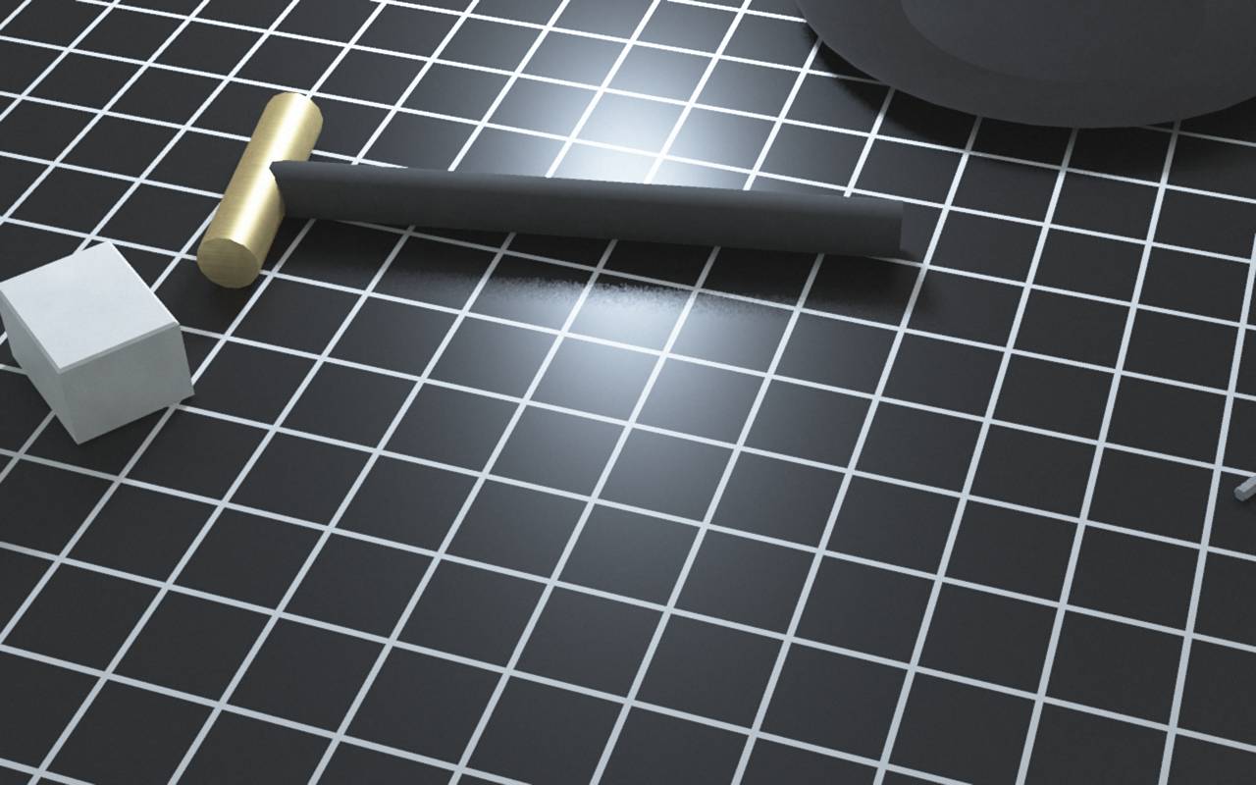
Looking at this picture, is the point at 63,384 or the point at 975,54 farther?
the point at 975,54

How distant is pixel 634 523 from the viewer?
758 mm

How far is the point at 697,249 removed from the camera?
88.1 centimetres

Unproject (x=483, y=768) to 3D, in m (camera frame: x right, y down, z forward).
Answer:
(-0.048, 0.125, 0.674)

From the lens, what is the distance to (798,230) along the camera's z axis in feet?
2.824

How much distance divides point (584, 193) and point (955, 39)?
0.769 ft

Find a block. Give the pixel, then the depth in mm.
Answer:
(95,341), 781 mm

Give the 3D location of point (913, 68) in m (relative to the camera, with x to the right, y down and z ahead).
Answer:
(0.135, -0.153, 0.963)

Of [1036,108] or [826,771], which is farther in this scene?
[1036,108]

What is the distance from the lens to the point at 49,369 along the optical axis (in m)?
0.780

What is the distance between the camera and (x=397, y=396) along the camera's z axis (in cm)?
81.3

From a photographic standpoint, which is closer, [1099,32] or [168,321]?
[168,321]

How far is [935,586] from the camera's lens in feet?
2.400

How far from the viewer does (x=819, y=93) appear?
0.970 metres

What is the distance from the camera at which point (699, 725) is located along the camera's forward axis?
0.686 m

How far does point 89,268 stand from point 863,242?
1.045ft

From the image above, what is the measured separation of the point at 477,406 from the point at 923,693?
0.719ft

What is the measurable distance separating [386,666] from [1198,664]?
281 millimetres
